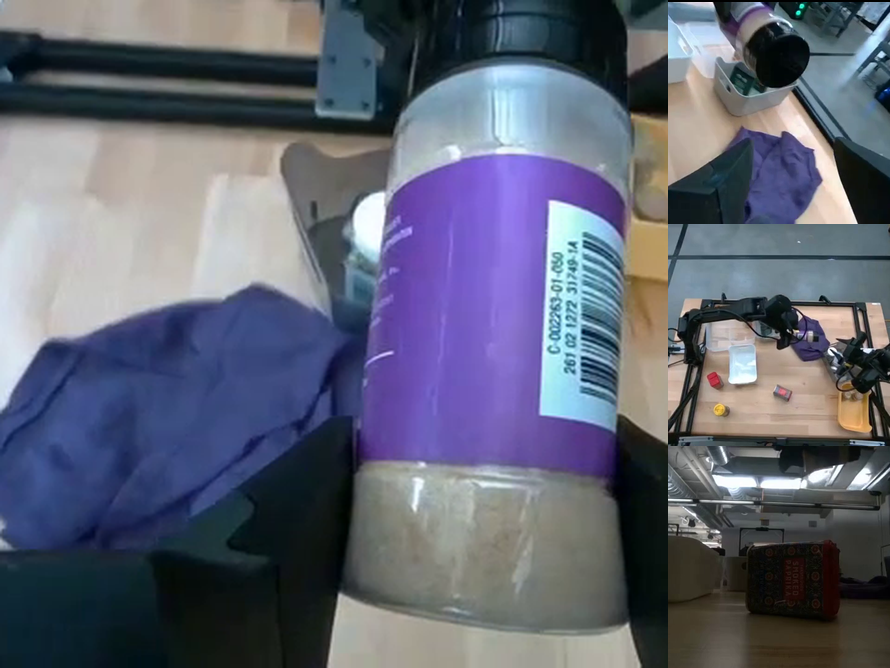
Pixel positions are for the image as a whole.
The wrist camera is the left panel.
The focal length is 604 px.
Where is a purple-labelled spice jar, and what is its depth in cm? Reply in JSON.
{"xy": [489, 314], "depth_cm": 8.7}
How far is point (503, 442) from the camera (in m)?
0.082
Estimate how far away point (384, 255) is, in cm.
10.4
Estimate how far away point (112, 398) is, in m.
0.382
